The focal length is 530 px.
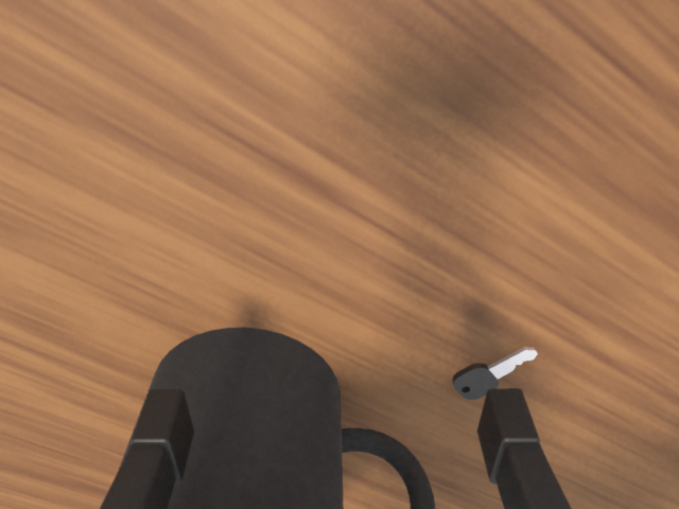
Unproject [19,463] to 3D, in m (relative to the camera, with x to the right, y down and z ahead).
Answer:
(-0.164, 0.108, 0.270)

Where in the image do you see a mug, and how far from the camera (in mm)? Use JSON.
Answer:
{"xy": [268, 425], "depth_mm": 184}

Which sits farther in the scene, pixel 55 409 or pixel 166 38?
pixel 55 409

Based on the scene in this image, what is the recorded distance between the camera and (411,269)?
0.684ft

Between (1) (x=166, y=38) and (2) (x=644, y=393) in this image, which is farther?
(2) (x=644, y=393)

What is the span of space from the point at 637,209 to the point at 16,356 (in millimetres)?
261

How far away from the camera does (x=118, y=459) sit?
270 mm

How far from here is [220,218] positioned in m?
0.194

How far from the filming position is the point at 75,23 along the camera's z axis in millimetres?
157

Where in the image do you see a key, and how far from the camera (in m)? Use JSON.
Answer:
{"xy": [488, 374], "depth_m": 0.237}

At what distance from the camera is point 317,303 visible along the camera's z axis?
0.711 feet

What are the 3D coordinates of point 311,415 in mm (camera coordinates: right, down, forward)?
(-11, 61, 201)

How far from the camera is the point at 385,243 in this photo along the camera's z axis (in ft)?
0.661

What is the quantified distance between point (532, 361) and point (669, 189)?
0.091 metres

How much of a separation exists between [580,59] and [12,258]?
8.44 inches

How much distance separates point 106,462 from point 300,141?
20.3 cm

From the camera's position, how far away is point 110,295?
212 mm

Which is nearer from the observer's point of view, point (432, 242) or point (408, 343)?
point (432, 242)

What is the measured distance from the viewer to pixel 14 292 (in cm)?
21.1
